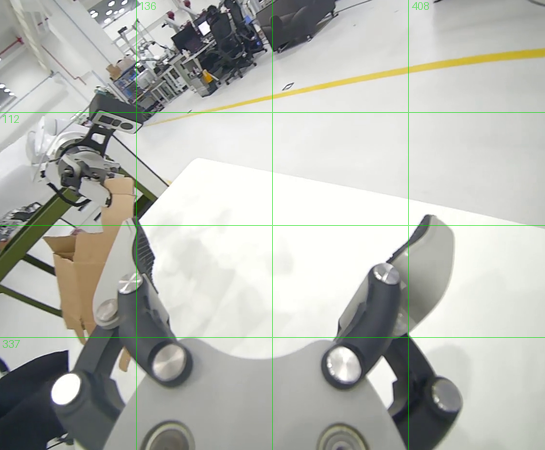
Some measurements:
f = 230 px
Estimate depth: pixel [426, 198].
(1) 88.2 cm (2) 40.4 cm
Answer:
1
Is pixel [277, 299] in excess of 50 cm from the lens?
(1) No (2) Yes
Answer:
1
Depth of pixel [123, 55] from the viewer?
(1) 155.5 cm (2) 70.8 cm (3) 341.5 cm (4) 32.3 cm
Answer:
3
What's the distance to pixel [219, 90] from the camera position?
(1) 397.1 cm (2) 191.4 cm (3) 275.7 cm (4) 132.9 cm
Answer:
3
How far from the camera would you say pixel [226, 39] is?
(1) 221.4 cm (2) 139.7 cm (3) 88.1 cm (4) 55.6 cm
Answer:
1
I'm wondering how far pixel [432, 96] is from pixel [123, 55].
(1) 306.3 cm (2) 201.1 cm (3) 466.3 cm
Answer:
3
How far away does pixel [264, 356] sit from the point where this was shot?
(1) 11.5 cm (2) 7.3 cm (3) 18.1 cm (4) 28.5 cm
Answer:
4
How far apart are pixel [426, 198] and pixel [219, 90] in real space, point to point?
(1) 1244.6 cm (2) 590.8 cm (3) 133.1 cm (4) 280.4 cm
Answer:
4
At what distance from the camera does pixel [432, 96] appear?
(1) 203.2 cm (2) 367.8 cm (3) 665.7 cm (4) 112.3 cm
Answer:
4
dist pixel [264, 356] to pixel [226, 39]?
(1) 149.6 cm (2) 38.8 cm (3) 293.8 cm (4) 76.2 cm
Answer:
3
